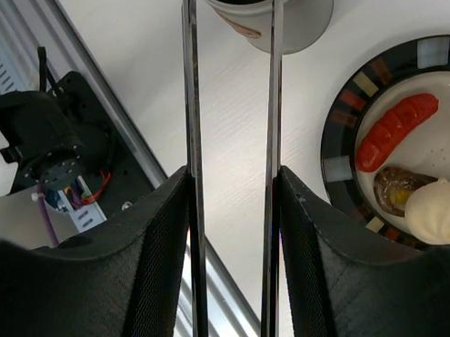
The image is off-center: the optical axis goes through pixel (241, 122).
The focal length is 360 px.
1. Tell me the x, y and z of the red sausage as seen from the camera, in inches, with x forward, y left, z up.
(12.7, -6.3, 0.5)
